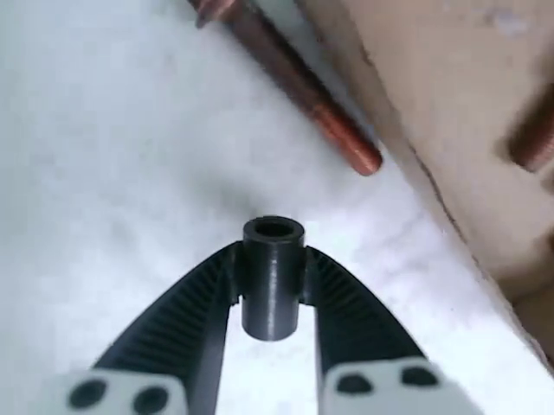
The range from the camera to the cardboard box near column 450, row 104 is 0.12 meters.
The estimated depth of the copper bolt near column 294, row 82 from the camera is 0.11 meters.
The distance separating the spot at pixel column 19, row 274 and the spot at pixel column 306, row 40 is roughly 0.12 meters.
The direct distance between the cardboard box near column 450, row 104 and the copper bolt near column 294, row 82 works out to 0.05 meters.
